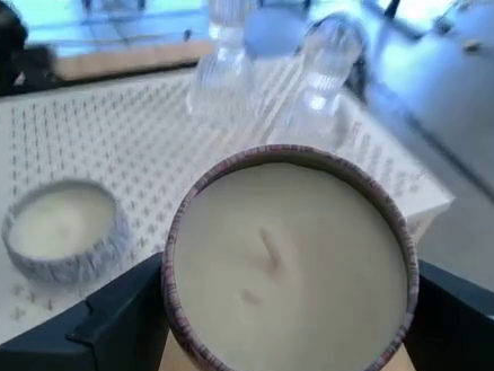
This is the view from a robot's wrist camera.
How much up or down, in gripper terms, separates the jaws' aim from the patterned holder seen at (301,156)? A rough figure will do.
34 millimetres up
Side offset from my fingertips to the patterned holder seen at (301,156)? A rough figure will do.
2 millimetres to the right
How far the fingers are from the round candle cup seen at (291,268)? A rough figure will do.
24 millimetres
